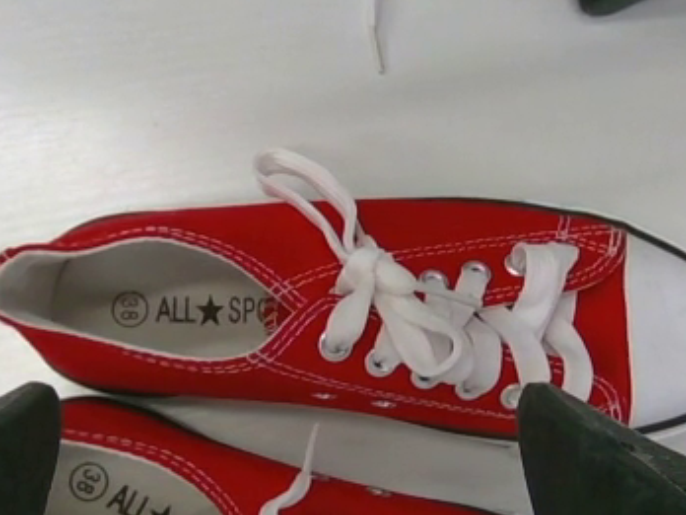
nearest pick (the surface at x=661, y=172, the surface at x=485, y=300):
The surface at x=485, y=300
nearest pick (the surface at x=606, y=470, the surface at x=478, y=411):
The surface at x=606, y=470
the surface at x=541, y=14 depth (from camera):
12.9 in
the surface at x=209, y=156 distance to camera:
11.9 in
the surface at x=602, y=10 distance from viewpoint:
12.7 in
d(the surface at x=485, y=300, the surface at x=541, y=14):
5.6 in
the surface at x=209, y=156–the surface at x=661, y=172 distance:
7.1 in
